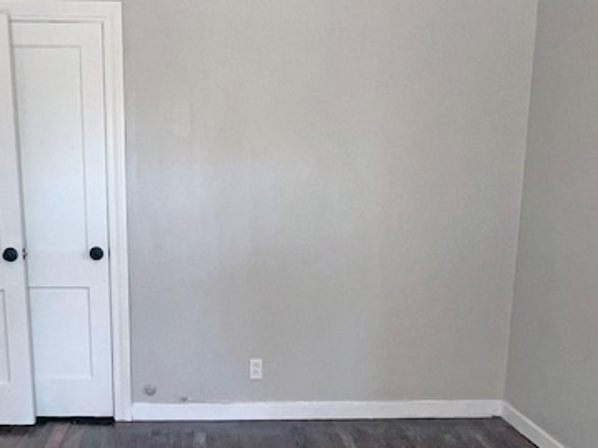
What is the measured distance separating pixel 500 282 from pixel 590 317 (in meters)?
0.69

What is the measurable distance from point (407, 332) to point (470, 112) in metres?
1.23

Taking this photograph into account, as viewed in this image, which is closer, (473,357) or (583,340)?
(583,340)

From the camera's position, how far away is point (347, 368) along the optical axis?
135 inches

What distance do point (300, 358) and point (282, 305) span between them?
1.10ft

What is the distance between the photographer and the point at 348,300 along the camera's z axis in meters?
3.40

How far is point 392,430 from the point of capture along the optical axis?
3.32m

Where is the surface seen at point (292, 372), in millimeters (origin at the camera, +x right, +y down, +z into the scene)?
(-41, 856, 3400)

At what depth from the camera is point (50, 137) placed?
10.2 feet

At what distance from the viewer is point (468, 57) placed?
133 inches

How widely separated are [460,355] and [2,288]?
8.47ft

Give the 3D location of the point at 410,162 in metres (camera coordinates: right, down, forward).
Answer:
(0.59, -0.32, 3.38)

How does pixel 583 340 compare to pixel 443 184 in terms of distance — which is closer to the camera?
pixel 583 340

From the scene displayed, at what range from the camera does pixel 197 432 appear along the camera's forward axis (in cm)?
317

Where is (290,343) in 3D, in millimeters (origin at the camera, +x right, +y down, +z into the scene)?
(-51, 686, 3377)

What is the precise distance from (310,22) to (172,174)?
1052 mm

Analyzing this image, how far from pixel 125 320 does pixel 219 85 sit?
53.5 inches

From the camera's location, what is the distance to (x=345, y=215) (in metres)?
3.36

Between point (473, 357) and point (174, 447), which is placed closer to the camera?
point (174, 447)

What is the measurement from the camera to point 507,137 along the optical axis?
3441 mm

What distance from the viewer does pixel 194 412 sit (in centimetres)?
332
